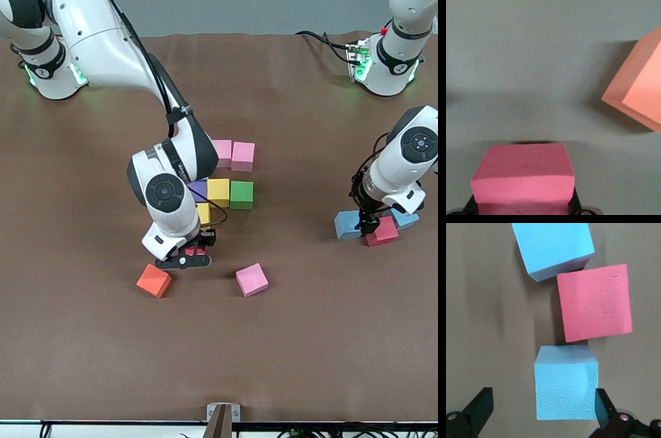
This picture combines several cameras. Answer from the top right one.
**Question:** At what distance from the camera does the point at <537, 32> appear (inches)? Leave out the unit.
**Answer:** 7.7

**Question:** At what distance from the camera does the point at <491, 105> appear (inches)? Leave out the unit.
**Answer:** 7.9

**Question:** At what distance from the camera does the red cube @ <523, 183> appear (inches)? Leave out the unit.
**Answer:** 4.7

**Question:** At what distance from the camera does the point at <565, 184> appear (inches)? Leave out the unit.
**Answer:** 4.8

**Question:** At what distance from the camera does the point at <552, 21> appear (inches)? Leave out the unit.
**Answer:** 7.7

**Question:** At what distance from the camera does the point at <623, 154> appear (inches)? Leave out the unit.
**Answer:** 8.0

